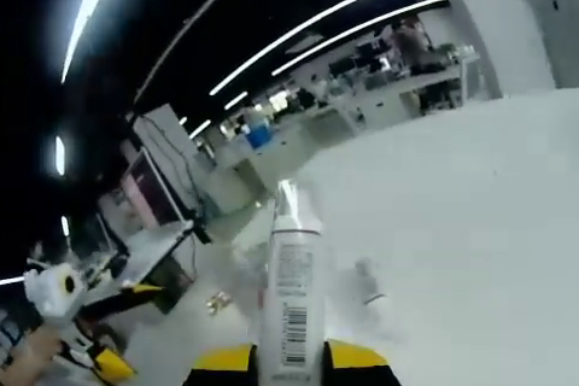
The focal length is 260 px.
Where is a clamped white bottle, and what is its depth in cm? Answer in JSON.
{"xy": [292, 303], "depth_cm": 11.2}
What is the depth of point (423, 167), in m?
0.534
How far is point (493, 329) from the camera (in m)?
0.184
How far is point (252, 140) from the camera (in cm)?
301.9
